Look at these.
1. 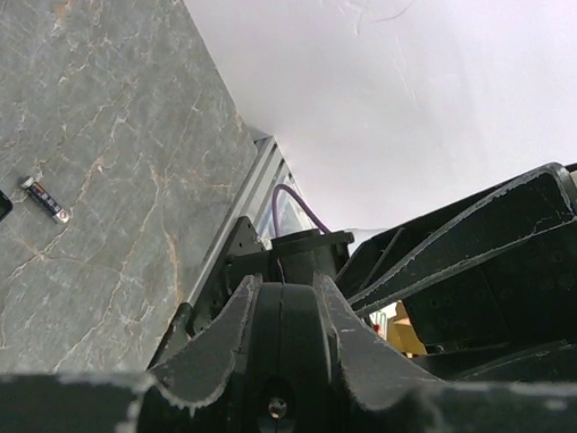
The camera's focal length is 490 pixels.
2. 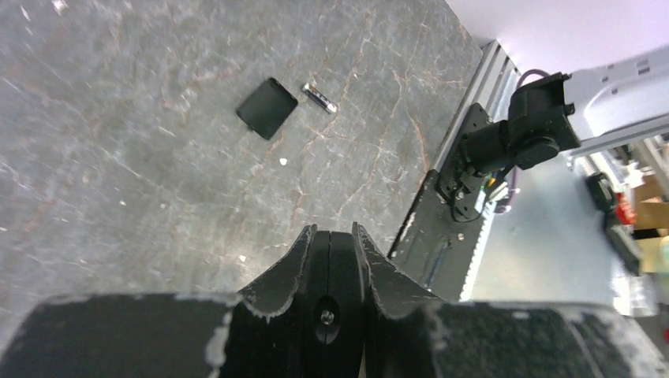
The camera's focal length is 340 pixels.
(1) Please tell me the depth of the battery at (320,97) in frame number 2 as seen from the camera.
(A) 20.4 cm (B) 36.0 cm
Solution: B
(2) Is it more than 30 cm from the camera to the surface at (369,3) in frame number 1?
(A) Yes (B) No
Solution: A
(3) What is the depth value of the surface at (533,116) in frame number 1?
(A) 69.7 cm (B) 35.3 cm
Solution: A
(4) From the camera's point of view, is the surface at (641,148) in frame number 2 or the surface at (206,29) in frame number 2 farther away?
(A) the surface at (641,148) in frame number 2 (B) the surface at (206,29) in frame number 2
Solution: A
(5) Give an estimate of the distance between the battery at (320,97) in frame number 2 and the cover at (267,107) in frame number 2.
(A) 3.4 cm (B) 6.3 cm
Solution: B
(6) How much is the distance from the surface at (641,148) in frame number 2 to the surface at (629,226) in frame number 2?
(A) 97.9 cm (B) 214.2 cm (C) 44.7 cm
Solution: C
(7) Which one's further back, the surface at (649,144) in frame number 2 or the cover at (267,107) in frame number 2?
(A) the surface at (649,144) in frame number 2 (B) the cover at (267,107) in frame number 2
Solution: A
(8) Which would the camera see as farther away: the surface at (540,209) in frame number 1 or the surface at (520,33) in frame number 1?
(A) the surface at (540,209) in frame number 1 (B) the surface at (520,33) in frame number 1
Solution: B
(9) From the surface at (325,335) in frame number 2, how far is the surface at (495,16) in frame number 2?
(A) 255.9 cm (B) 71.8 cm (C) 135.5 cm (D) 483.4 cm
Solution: B
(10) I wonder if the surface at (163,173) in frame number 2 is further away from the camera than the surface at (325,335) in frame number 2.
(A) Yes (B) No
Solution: A
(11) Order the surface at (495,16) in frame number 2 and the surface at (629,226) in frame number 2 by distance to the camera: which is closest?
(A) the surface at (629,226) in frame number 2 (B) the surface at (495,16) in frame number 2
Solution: B
